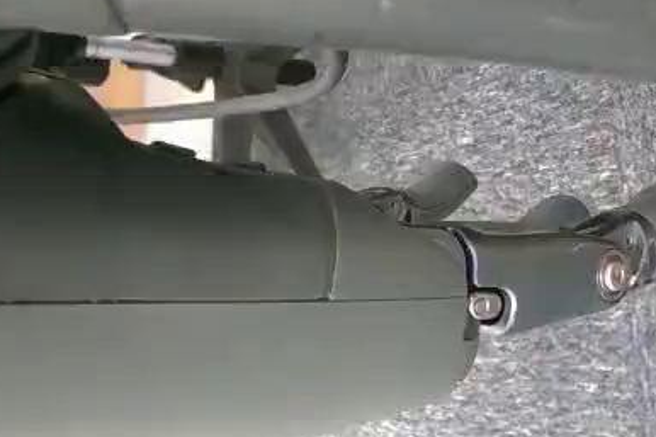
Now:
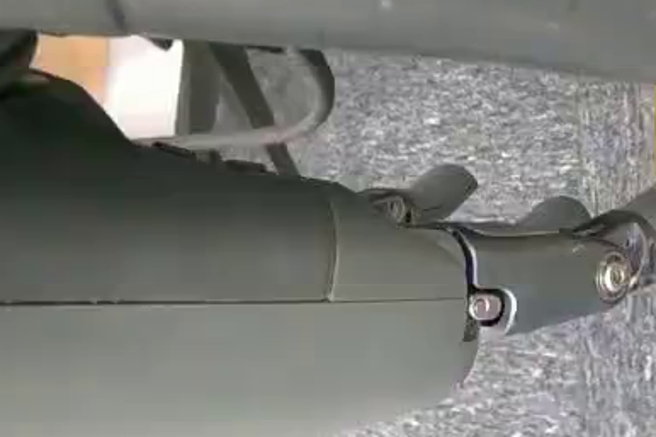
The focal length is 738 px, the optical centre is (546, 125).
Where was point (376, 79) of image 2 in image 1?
[406, 103]
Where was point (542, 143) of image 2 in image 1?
[580, 152]
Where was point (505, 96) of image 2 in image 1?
[538, 108]
